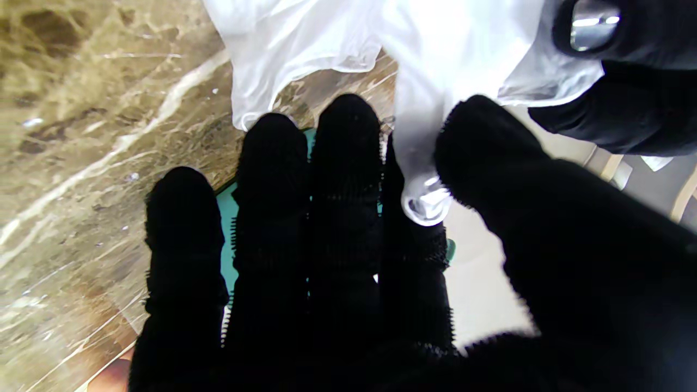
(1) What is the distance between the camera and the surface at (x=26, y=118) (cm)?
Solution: 8.1 centimetres, roughly.
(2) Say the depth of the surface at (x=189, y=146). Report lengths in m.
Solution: It's 0.146 metres away.
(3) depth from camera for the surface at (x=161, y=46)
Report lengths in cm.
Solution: Roughly 9.3 centimetres.
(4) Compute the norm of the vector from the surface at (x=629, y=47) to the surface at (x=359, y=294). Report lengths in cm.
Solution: Roughly 11.4 centimetres in a straight line.
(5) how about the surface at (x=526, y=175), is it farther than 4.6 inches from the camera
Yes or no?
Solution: no
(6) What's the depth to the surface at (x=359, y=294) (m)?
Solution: Close to 0.088 metres.
